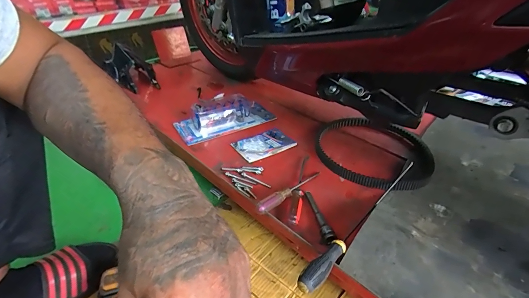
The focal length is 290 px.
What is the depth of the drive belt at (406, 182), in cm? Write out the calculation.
Opposite edges: (314, 140), (434, 168)
Physical span ≈ 28.8 cm
Span in the image = sqrt((434 - 314)^2 + (168 - 140)^2) = 123 px
Distance from the camera = focal length * physical span / span in the image = 290 * 28.8 / 123 = 67.9 cm
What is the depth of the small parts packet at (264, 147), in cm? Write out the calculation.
Opposite edges: (230, 145), (297, 143)
Physical span ≈ 16.6 cm
Span in the image = sqrt((297 - 230)^2 + (145 - 143)^2) = 67 px
Distance from the camera = focal length * physical span / span in the image = 290 * 16.6 / 67 = 71.9 cm
